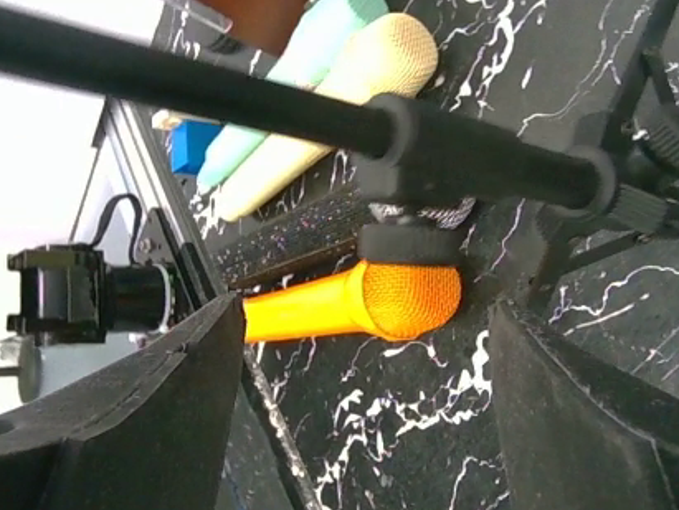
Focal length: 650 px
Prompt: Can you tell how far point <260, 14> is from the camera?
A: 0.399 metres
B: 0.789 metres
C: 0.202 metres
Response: A: 0.399 metres

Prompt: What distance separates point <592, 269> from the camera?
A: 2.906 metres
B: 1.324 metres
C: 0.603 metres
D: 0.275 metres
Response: D: 0.275 metres

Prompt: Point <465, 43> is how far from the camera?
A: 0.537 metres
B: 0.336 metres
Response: B: 0.336 metres

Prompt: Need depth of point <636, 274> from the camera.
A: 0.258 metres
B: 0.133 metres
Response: A: 0.258 metres

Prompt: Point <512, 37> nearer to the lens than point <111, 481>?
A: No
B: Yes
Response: A: No

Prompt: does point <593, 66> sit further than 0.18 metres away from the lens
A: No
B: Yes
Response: B: Yes

